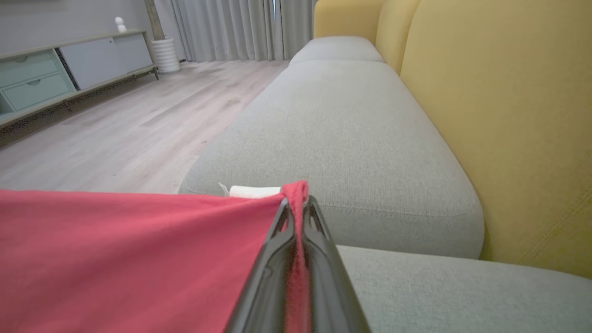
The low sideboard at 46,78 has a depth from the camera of 1.509 metres.
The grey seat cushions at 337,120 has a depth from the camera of 0.527 metres.
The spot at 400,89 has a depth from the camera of 0.757 metres.
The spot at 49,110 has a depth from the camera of 1.881 metres.
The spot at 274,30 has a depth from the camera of 2.968 metres.
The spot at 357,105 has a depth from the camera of 0.600 metres.
